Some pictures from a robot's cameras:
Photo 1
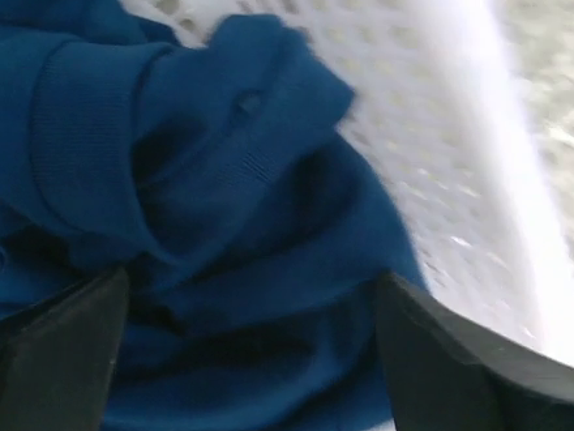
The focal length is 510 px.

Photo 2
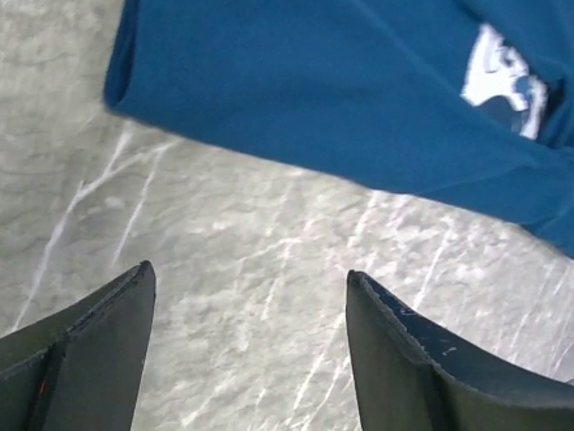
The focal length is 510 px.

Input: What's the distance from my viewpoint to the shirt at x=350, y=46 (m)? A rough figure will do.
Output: ~0.29 metres
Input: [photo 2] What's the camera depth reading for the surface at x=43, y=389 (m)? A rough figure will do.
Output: ~0.08 metres
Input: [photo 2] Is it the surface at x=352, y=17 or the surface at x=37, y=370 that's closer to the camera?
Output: the surface at x=37, y=370
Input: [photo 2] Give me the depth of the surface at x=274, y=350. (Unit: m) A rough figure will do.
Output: ~0.32 metres
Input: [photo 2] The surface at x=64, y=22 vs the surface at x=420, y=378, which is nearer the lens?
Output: the surface at x=420, y=378
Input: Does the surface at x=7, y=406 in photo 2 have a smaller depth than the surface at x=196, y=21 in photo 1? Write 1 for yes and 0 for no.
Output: 1
